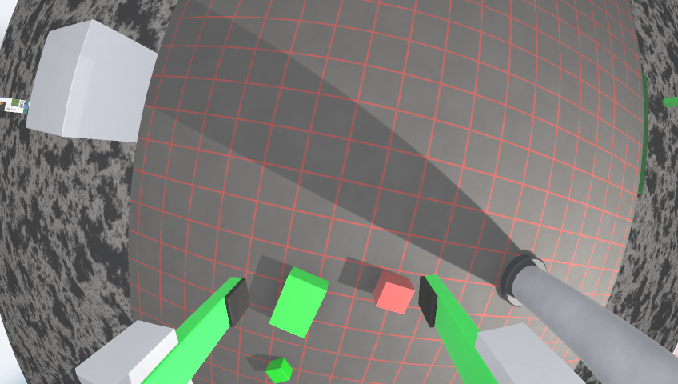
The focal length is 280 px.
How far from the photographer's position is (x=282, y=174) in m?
0.393

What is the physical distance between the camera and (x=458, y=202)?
0.385 metres

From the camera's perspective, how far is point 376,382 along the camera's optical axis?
41.8 cm

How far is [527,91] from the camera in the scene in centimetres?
36.3

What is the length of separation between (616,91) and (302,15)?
628 mm

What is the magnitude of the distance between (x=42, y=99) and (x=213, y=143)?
1105mm

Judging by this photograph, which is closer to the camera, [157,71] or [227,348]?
[157,71]

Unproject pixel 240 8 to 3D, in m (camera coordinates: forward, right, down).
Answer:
(0.372, -0.162, -0.300)

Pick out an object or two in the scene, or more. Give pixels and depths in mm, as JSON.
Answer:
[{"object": "block", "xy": [392, 292], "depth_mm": 354}, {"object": "cube", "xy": [279, 370], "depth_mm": 390}]

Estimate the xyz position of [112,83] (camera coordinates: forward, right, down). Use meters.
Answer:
(0.843, -0.947, -0.452)

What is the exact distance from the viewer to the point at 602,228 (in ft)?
1.228

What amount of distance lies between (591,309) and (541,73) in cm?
37.1

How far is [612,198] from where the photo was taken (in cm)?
36.8

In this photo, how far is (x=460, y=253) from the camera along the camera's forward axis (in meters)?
0.391

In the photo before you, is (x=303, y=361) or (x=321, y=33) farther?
(x=303, y=361)

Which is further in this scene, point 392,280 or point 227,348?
point 227,348

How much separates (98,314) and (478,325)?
2275 millimetres

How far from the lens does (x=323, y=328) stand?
0.411 metres
